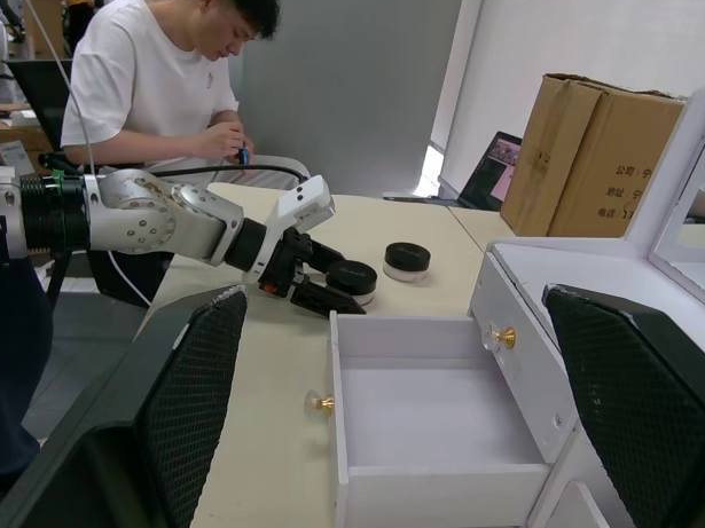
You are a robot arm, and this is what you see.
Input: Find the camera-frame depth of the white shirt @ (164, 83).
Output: About 100.2 cm.
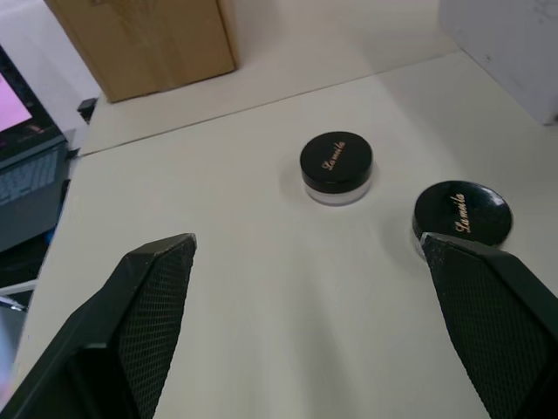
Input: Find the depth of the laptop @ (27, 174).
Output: About 63.4 cm.
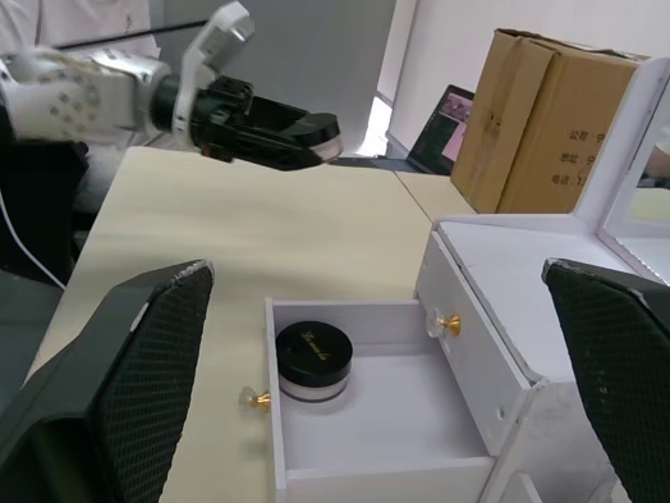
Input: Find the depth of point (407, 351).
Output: About 39.2 cm.
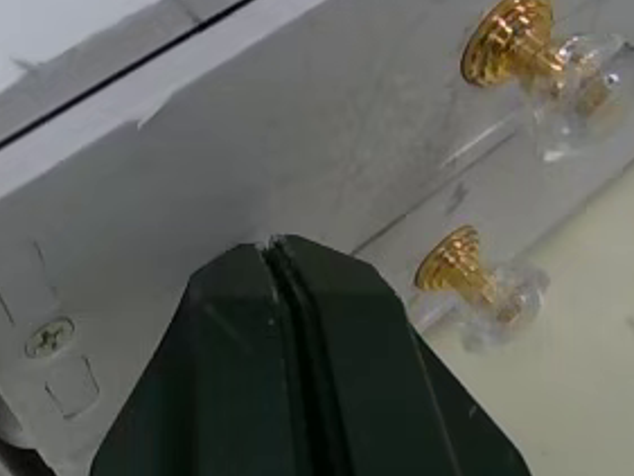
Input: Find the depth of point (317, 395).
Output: About 7.1 cm.
